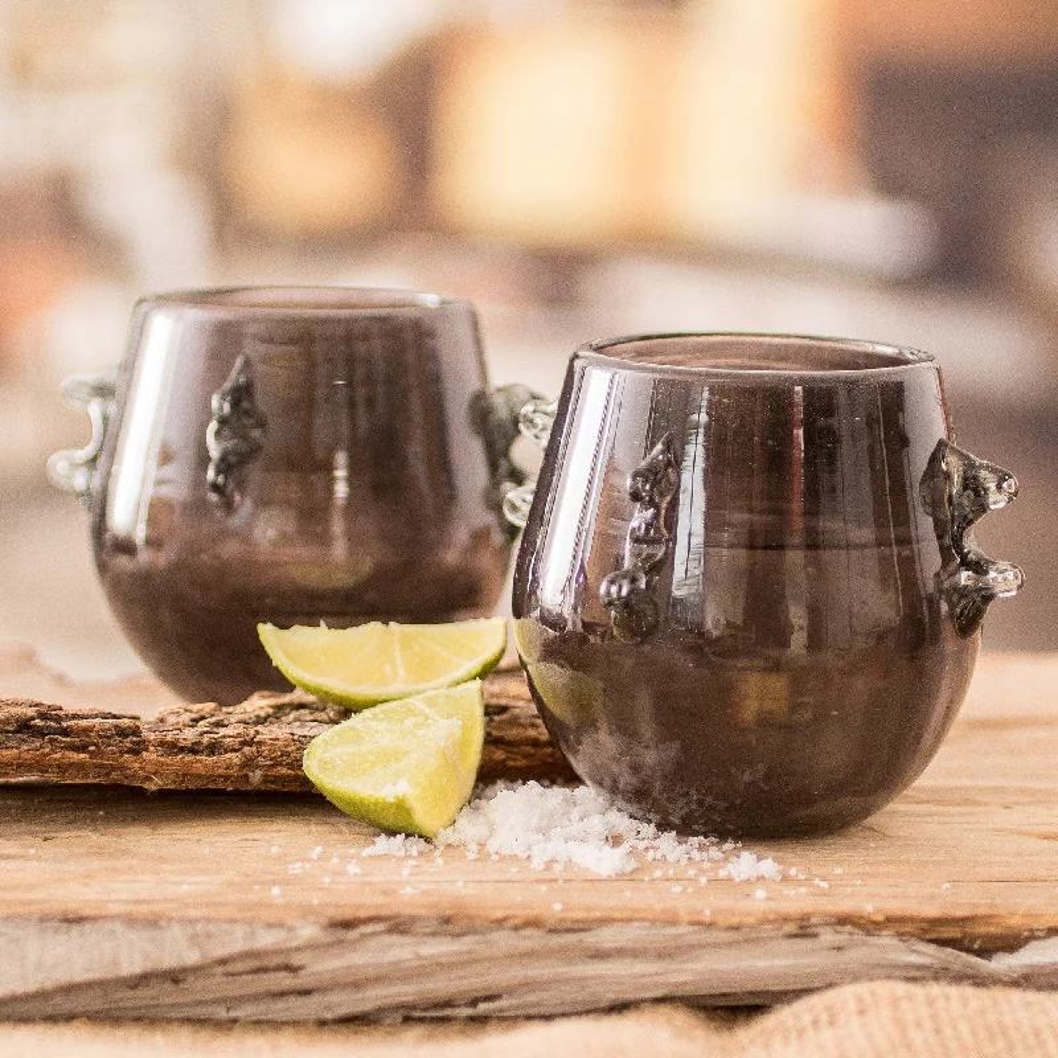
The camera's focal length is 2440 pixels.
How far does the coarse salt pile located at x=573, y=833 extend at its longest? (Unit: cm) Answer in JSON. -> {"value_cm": 8.1}
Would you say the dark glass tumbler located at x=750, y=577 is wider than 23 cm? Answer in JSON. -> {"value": false}
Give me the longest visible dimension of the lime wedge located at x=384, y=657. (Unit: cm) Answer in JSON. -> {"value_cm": 5.1}
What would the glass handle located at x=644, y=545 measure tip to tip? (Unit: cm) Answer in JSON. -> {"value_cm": 4.1}
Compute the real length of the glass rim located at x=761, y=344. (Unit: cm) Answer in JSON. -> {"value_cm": 7.6}
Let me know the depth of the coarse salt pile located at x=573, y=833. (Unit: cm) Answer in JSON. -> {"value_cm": 49.3}
